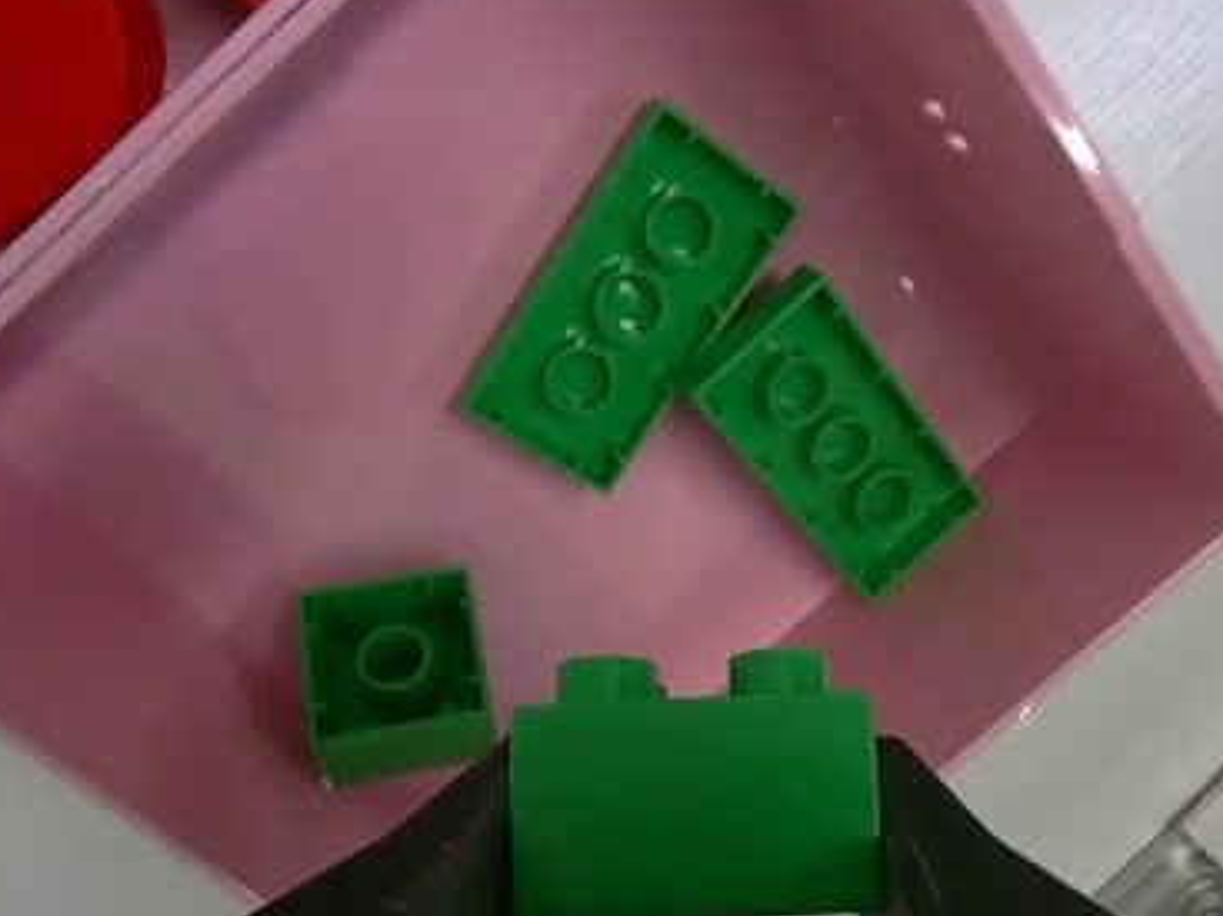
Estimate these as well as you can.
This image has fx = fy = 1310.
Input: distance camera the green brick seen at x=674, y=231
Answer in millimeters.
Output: The camera is 231 millimeters from the green brick seen at x=674, y=231.
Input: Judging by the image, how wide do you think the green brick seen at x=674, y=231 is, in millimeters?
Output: Something like 30 millimeters.
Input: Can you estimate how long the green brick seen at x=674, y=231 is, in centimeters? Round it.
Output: Looks like 6 centimeters.
